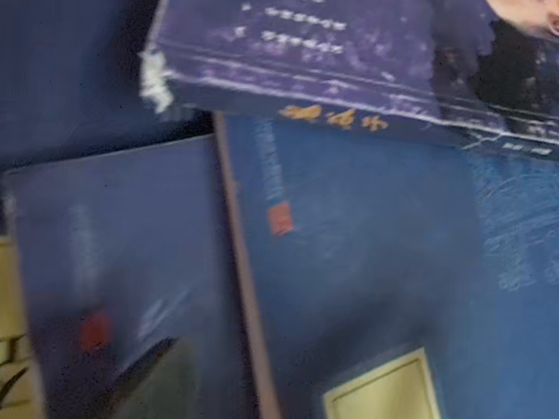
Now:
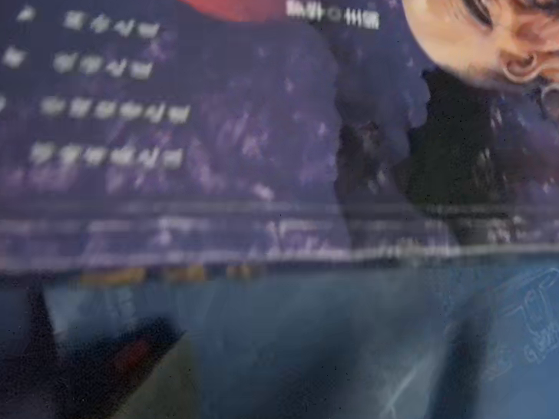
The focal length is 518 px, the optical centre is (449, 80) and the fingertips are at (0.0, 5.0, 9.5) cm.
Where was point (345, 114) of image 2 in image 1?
[437, 40]
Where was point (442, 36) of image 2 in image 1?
out of view
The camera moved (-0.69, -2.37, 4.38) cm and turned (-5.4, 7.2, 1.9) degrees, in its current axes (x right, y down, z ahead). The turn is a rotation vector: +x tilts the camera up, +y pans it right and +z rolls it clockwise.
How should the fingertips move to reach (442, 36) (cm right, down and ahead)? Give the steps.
Match in image 1: out of view, so can't triangulate
Depth by eye ≈ 13.7 cm
Right of the camera = (x − centre x) × depth / focal length = (442 − 449) × 13.7 / 518 = -0.2 cm
Down from the camera = (y − centre y) × depth / focal length = (36 − 80) × 13.7 / 518 = -1.2 cm
From the fingertips = (right, down, depth) − fingertips = (-0.2, -1.2, 13.7) − (0.0, 5.0, 9.5) = (-0.2, -6.2, 4.2) cm
Is that point where the fingertips would close? no
